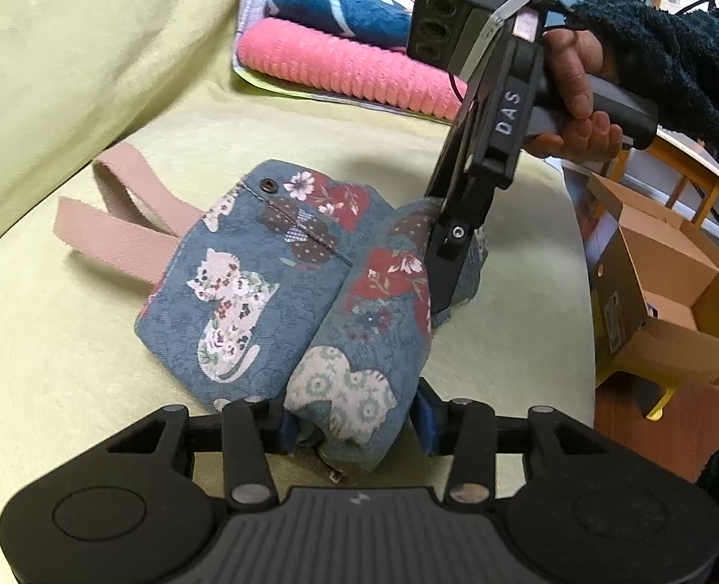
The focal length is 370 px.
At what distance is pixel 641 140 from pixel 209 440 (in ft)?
0.89

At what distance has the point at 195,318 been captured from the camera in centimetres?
16.1

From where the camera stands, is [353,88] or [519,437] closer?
[519,437]

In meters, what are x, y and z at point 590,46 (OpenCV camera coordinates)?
(0.135, -0.147, 0.151)

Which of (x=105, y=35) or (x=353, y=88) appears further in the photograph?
(x=353, y=88)

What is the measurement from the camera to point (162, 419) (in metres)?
0.08

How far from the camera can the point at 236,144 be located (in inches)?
14.51

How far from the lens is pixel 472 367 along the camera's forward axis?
0.20 meters

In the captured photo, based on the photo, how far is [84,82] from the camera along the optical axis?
0.28 meters

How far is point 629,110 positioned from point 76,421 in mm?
365

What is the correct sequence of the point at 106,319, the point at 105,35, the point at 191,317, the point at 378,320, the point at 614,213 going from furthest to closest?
the point at 614,213 > the point at 105,35 > the point at 106,319 > the point at 191,317 > the point at 378,320

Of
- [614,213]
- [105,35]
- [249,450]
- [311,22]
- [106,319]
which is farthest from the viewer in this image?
[614,213]

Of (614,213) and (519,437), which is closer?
(519,437)

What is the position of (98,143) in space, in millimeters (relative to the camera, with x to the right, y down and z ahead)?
(-319, -183, 343)

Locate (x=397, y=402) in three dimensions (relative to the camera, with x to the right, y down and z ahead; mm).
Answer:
(12, 35, 114)

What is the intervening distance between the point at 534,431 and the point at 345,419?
2.21 inches

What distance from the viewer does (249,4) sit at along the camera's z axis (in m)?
0.43

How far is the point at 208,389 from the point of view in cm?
15.0

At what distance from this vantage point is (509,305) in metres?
0.24

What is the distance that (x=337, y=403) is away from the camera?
4.36 inches

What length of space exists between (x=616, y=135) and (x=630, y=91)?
44 millimetres

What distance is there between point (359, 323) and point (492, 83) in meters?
0.11

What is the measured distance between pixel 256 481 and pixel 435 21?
233 millimetres
